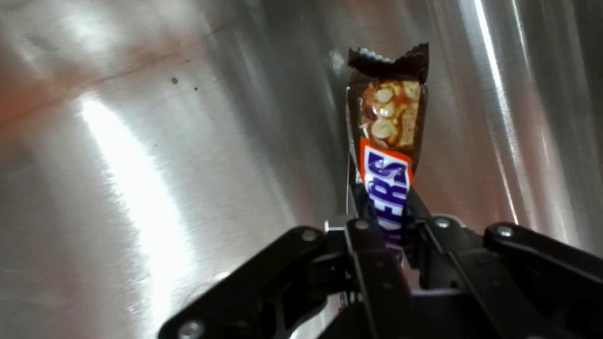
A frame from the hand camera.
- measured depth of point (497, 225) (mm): 119
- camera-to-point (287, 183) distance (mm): 199
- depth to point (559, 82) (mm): 176
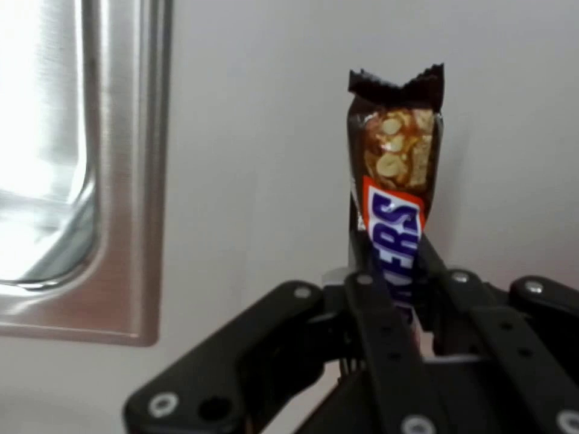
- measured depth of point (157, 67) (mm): 208
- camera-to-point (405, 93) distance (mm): 135
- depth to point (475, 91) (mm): 222
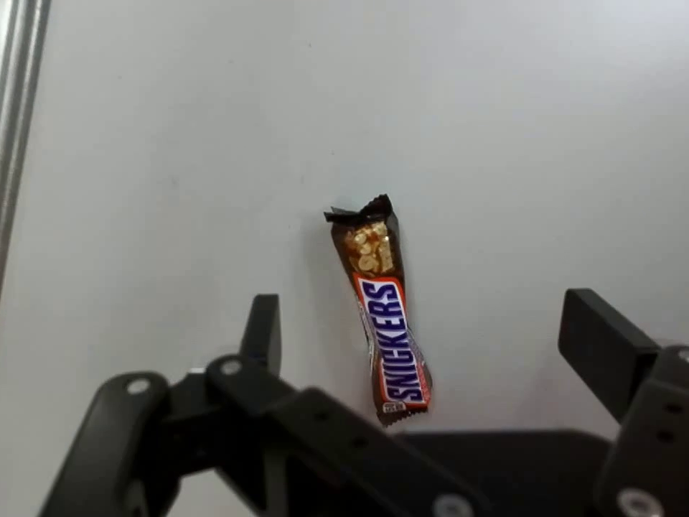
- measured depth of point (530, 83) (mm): 264
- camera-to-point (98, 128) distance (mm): 238
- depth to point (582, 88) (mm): 269
